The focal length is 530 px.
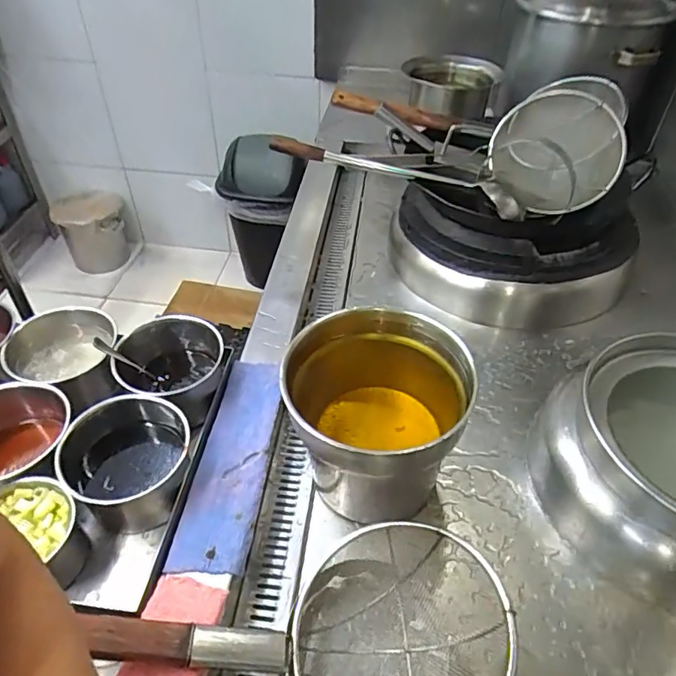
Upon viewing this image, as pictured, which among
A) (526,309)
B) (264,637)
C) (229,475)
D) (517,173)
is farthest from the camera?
(517,173)

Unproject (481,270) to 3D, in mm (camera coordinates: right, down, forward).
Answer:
(280, -132, 1024)

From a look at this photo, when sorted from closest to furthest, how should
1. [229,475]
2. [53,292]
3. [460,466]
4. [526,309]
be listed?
[229,475], [460,466], [526,309], [53,292]

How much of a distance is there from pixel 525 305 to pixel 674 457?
0.38m

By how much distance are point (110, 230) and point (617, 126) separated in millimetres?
1742

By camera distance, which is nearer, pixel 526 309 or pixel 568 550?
pixel 568 550

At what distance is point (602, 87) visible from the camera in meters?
1.25

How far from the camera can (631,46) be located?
152.3cm

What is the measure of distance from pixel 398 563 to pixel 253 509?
193mm

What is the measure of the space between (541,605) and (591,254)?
0.66 m

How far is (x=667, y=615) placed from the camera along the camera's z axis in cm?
64.6

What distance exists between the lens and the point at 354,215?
132.5 cm

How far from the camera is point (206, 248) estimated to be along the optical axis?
2128mm

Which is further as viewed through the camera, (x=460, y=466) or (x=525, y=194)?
(x=525, y=194)

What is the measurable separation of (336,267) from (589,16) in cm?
130.1

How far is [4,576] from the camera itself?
0.33 meters

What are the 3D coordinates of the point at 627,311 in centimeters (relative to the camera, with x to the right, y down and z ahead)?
(59.8, -5.5, 108.7)

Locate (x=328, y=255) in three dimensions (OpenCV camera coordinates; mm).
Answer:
(-21, -186, 1190)

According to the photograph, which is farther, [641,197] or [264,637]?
[641,197]

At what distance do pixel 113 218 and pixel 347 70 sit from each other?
1.03 m

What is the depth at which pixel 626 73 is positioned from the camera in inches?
61.61

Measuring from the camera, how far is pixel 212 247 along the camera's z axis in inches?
83.09

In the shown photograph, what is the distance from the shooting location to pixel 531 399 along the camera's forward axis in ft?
2.92
